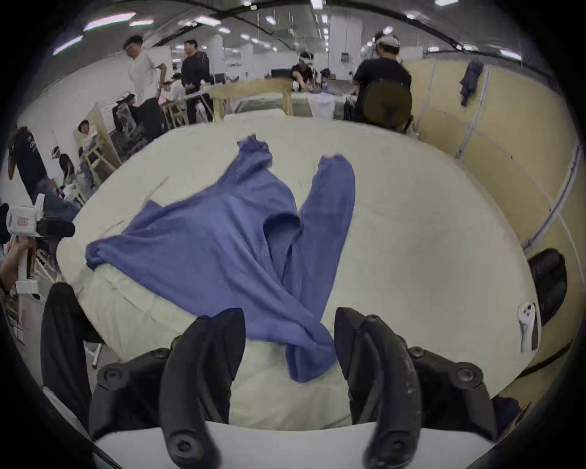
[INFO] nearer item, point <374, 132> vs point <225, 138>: point <225, 138>
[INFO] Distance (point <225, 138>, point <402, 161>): 71.0 cm
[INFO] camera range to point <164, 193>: 39.6 cm
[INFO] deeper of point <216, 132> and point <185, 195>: point <216, 132>
